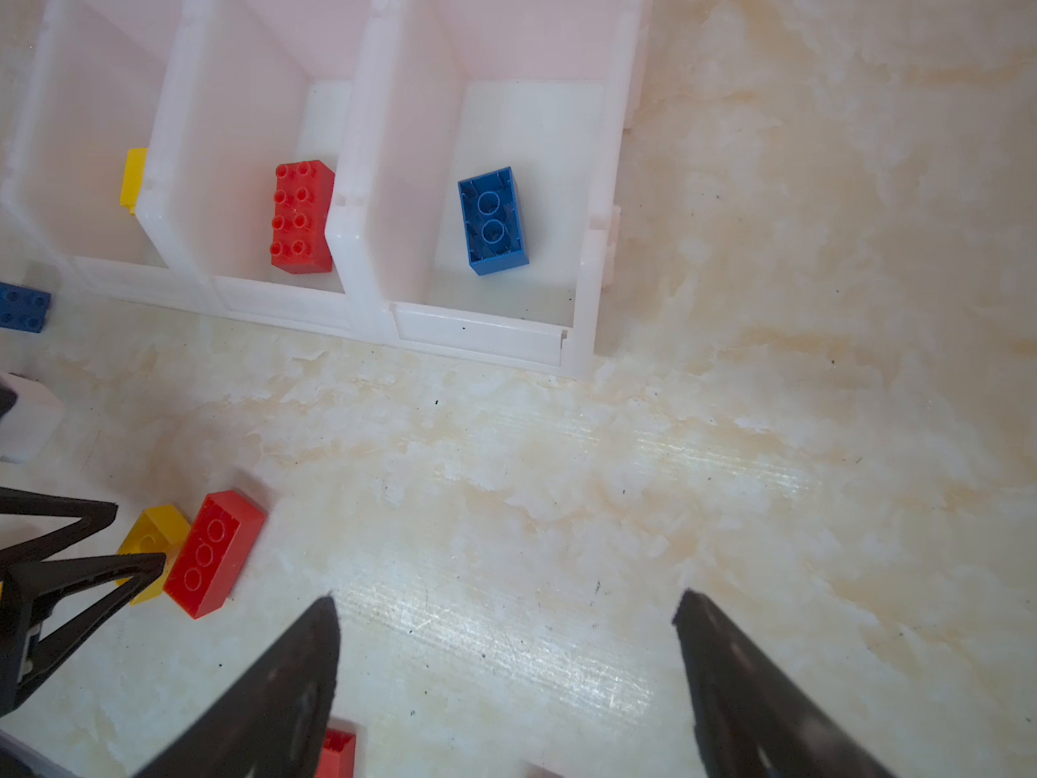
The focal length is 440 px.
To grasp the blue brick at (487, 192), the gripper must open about 0.03m.
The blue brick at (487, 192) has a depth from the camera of 0.25m.
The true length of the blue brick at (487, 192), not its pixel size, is 0.05m.
